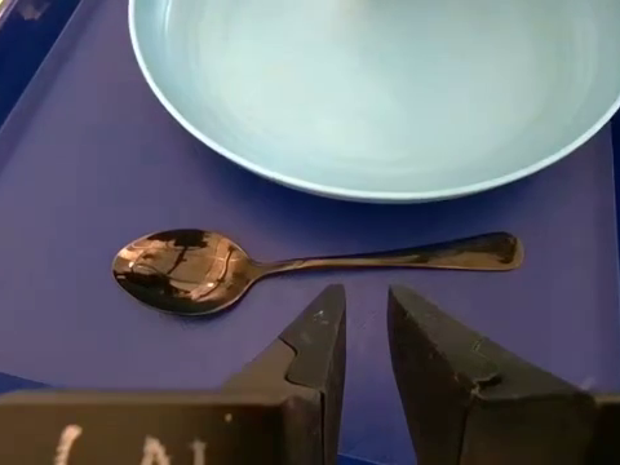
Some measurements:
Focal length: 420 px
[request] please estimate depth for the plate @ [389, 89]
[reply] Somewhere near 219 mm.
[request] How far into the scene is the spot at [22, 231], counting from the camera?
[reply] Estimated at 201 mm.
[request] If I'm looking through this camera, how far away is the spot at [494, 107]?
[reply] 208 mm, roughly.
